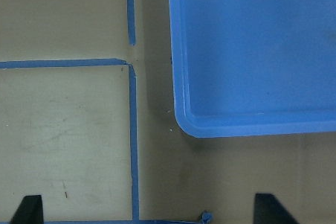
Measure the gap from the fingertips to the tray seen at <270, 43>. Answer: 15.7 in
